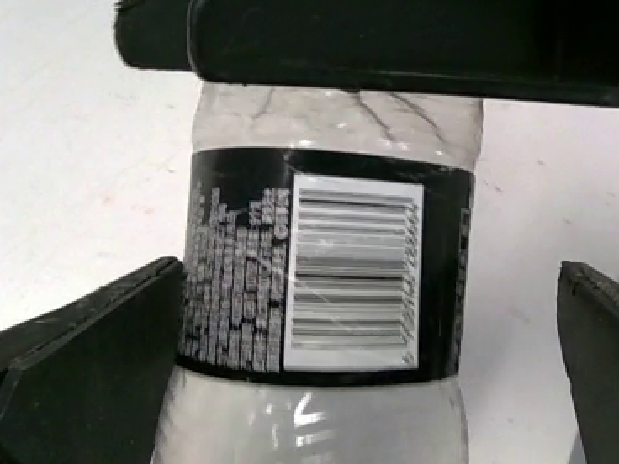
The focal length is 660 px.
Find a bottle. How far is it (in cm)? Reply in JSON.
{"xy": [312, 459], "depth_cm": 11.2}
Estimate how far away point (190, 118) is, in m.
0.407
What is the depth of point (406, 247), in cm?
11.5
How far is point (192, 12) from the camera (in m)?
0.097
